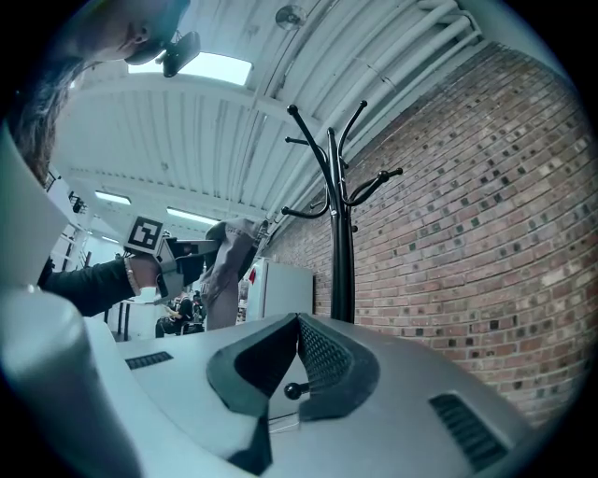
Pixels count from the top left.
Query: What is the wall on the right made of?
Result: Brick
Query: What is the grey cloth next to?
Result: The handheld device with the square marker
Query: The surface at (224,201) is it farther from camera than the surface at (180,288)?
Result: Yes.
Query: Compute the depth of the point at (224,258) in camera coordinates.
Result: Roughly 0.26 m.
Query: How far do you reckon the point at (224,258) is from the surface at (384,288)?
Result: Roughly 0.92 m.
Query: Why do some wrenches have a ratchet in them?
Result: A ratchet lets you keep turning a bolt in one direction without lifting the wrench off and repositioning it.
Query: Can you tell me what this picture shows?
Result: A fisheye view from a gripper shows a black coat stand by a brick wall, with a person on the left holding a device with a square black-and-white marker and a greyish cloth beside it.
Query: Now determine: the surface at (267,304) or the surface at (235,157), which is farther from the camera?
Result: The surface at (235,157).
